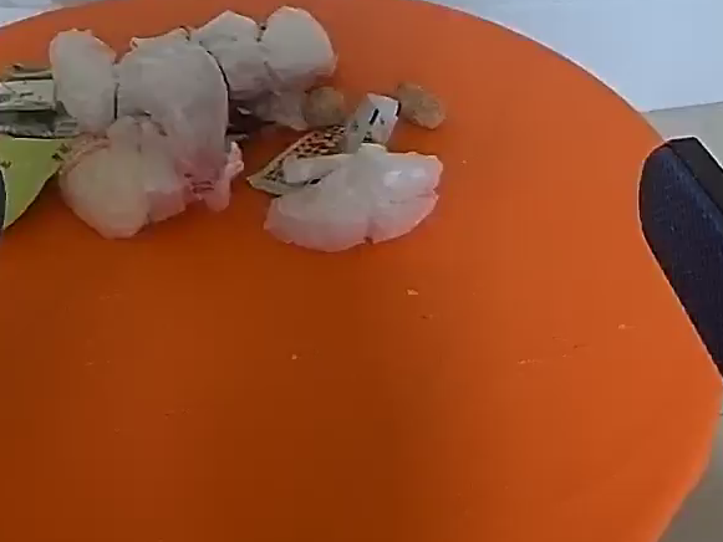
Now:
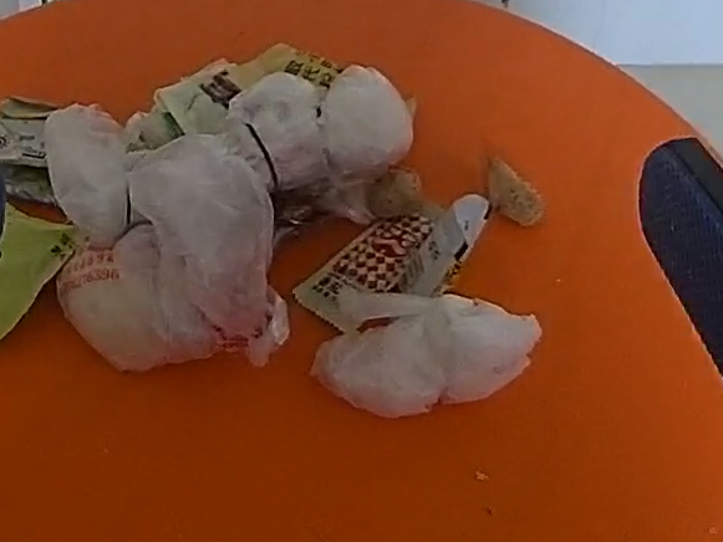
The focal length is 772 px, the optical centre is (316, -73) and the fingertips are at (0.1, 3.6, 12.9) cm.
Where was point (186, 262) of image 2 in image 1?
[163, 129]
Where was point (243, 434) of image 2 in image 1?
[213, 274]
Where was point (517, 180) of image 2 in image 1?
[422, 92]
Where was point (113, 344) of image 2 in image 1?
[105, 210]
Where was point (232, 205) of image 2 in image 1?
[197, 82]
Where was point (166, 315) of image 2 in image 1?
[147, 170]
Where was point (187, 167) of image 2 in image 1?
[161, 58]
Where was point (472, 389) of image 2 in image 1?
[394, 218]
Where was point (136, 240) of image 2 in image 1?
[122, 124]
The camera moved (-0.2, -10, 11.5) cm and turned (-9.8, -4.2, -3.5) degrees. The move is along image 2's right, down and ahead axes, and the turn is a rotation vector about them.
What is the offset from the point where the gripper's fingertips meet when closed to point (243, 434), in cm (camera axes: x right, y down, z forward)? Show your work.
Same point in image 1: (213, 274)
Lens distortion: too large to triangulate
Depth ~ 26.6 cm
Right of the camera ~ -3.0 cm
Down from the camera ~ 20.9 cm
From the fingertips = (right, down, depth) - fingertips = (-3.0, 20.9, 26.6) - (0.1, 3.6, 12.9) = (-3.1, 17.3, 13.7) cm
Would closing now pinch that exact spot? no
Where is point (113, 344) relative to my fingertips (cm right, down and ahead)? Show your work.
Same point in image 1: (105, 210)
Lens distortion: too large to triangulate
Depth ~ 27.9 cm
Right of the camera ~ -8.4 cm
Down from the camera ~ 17.4 cm
From the fingertips = (right, down, depth) - fingertips = (-8.4, 17.4, 27.9) - (0.1, 3.6, 12.9) = (-8.5, 13.8, 15.0) cm
Would closing now pinch that exact spot? no
